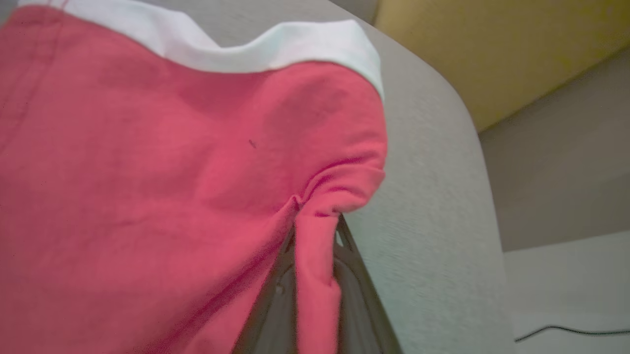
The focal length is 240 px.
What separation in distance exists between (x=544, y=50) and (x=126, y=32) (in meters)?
0.509

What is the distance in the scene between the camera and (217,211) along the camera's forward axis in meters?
0.124

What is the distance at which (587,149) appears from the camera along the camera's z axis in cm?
36.2

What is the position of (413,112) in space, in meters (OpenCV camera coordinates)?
(0.103, -0.089, 0.255)

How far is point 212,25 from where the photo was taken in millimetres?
172

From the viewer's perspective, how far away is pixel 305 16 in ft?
0.787

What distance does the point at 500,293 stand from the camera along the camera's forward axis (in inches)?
8.68

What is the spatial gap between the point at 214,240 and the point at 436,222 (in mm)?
175

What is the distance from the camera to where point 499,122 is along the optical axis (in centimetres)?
50.1

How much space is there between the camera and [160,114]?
0.431ft

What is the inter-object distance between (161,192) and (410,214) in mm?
169

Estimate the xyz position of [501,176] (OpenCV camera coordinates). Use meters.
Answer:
(0.371, -0.040, 0.476)

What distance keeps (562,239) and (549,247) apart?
0.057m

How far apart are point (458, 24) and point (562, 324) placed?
0.648m

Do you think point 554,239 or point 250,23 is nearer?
point 250,23

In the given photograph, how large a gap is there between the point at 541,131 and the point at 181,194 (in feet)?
1.914

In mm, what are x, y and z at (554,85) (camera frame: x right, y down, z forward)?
(401, -187, 389)

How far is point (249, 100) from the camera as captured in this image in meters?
0.139

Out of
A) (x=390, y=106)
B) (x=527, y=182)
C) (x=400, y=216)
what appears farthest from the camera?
(x=527, y=182)

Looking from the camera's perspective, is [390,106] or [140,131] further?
[390,106]

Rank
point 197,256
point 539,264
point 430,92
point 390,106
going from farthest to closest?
1. point 539,264
2. point 430,92
3. point 390,106
4. point 197,256

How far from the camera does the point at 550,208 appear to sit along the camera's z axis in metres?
0.405

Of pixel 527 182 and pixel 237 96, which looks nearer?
pixel 237 96
